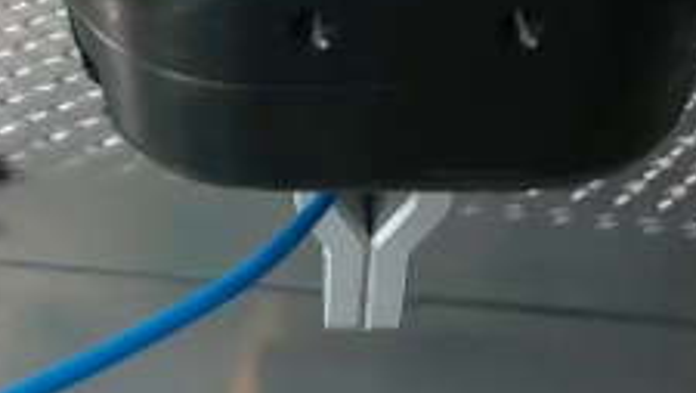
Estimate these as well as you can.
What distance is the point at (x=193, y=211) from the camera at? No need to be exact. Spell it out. thirty-five centimetres
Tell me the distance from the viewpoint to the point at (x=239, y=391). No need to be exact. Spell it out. twenty-nine centimetres
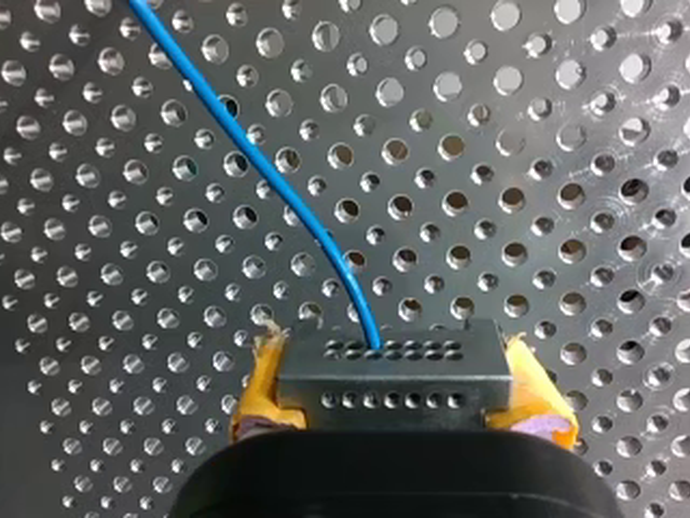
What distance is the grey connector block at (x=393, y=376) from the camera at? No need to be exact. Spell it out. twelve centimetres
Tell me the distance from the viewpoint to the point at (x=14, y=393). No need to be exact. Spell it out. thirty centimetres
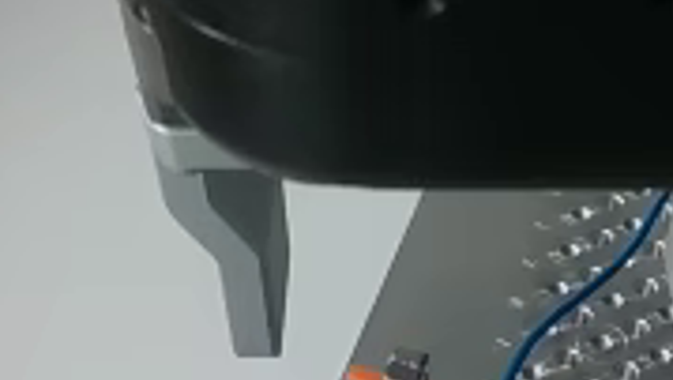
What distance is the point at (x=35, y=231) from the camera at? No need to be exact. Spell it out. forty-six centimetres
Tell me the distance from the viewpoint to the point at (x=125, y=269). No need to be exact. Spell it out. forty-four centimetres
